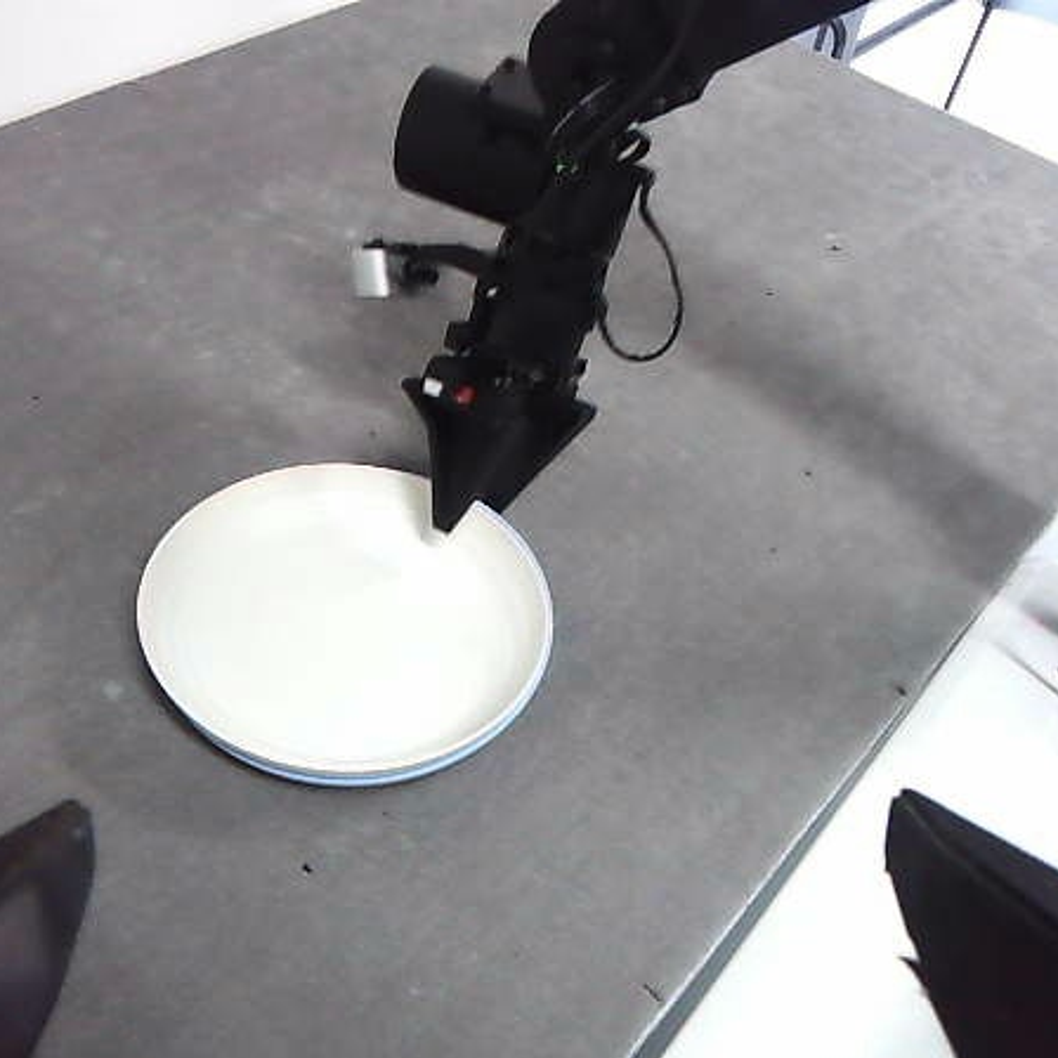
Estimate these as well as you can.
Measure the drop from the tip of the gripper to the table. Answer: I'd estimate 347 mm.
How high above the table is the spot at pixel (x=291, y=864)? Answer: It's 0 mm up.
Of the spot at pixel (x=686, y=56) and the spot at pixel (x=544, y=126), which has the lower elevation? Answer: The spot at pixel (x=544, y=126) is lower.
